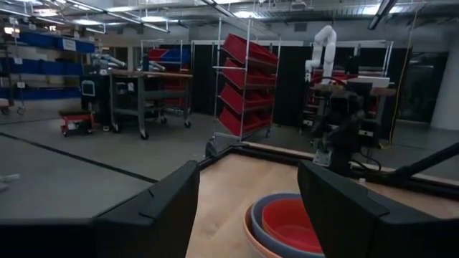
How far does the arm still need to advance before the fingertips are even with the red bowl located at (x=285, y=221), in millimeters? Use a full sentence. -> Looking down the gripper's axis, the fingertips are behind the red bowl located at (x=285, y=221) by 202 mm.
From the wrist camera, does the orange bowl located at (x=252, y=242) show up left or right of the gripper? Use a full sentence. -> The orange bowl located at (x=252, y=242) lies to the gripper's right.
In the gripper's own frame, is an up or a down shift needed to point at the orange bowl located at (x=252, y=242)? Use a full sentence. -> In the gripper's own frame, pointing straight at the orange bowl located at (x=252, y=242) requires the gripper to move down.
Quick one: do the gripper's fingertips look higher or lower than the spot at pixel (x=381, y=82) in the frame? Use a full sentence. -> The gripper's fingertips are lower in the frame.
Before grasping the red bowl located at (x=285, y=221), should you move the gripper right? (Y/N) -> Y
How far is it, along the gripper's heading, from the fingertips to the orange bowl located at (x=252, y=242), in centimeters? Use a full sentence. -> Projected onto the approach axis, the distance from the fingertips to the orange bowl located at (x=252, y=242) comes to 12.5 cm.
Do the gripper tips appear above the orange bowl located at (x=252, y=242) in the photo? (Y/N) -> Y.
